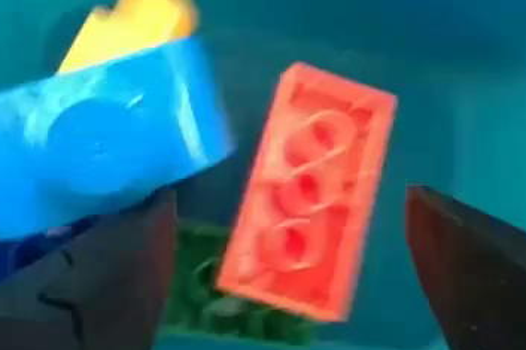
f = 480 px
Given the gripper's current pointing direction, how far ahead of the fingertips is the red brick (metres)?
0.020 meters or so.
Compute the lateral displacement of the red brick from the center of the fingertips. (Unit: metres)
0.007 meters right.
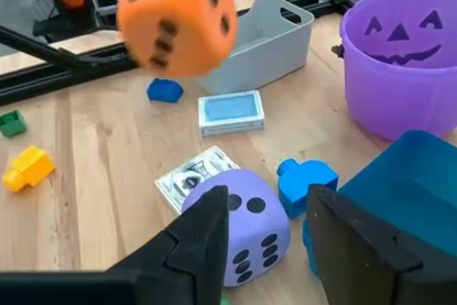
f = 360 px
Given the gripper's current pointing direction, how far ahead of the fingertips is the purple die located at (247, 226) (metres)?
0.158 meters or so.
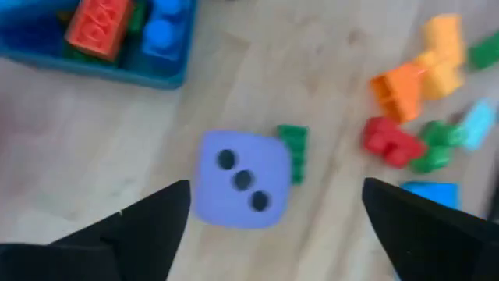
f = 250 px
Given the gripper's current pointing direction, how far ahead of the fingertips is the die (metres)?
0.084 meters or so.
